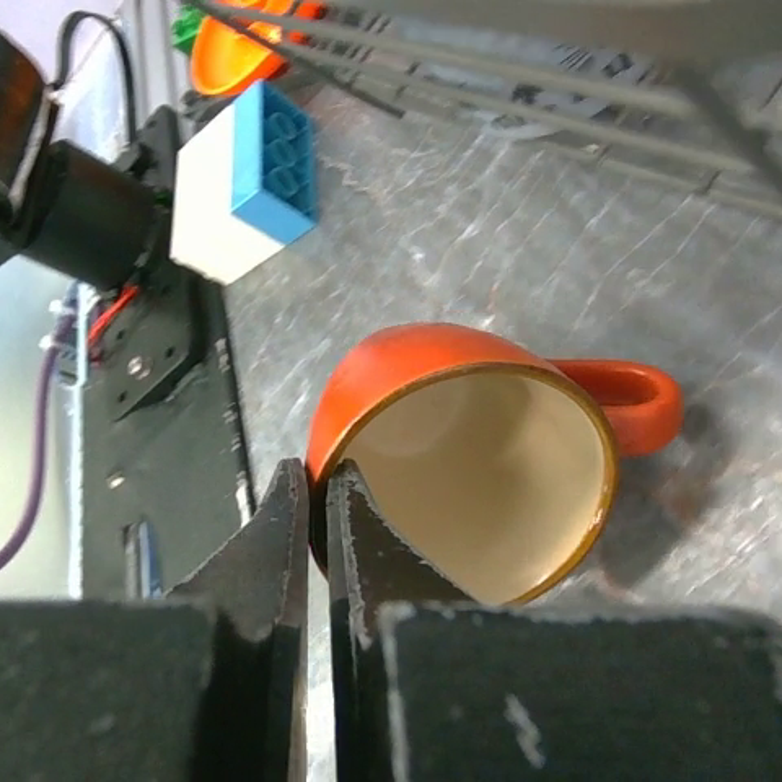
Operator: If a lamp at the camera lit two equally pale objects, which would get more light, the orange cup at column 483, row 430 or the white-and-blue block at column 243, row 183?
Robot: the orange cup
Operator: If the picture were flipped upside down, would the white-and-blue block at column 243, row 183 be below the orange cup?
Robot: yes
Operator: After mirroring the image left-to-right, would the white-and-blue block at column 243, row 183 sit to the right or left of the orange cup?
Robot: right
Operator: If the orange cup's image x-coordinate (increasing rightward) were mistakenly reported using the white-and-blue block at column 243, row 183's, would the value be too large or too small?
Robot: too small
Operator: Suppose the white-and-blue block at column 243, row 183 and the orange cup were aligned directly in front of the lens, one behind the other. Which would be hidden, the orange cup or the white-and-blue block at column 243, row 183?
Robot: the white-and-blue block
